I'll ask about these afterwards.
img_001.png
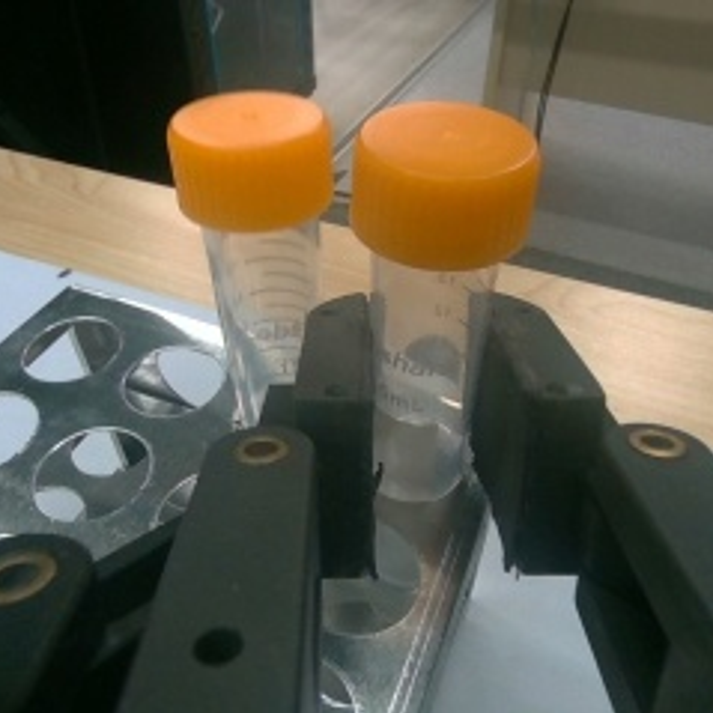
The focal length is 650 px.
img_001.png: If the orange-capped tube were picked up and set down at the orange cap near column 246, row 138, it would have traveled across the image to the left.
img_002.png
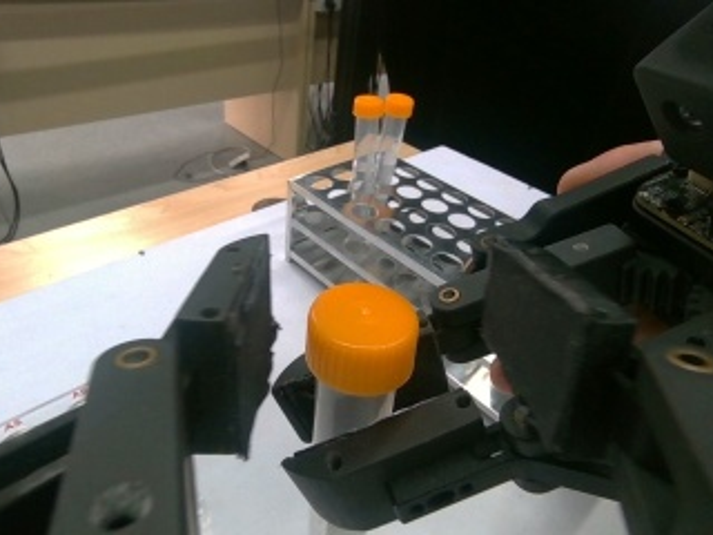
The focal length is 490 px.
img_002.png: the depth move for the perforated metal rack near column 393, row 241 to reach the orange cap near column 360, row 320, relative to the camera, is closer
